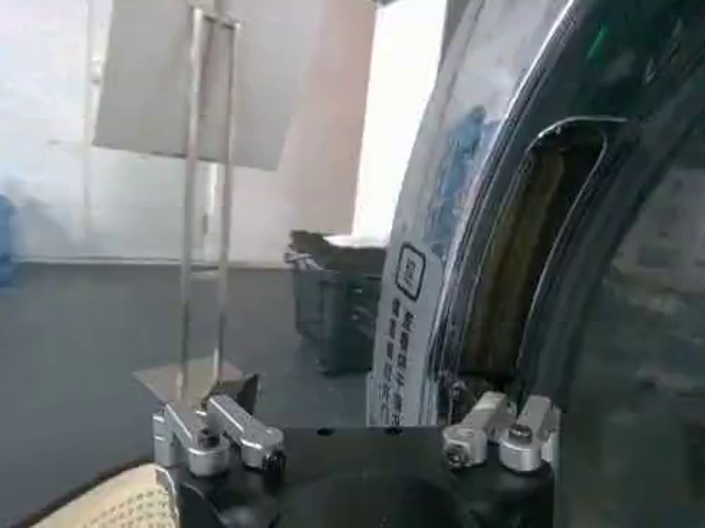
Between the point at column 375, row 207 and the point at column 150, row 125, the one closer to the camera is the point at column 150, row 125.
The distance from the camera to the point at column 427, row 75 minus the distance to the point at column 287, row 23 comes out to 0.27 metres.
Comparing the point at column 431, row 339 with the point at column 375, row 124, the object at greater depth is the point at column 375, row 124.
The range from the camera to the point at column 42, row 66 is 2.61 metres.
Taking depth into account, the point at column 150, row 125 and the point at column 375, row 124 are 0.94 metres apart.
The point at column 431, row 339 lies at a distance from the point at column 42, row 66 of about 3.20 metres.
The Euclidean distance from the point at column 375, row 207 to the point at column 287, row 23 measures 0.77 metres.
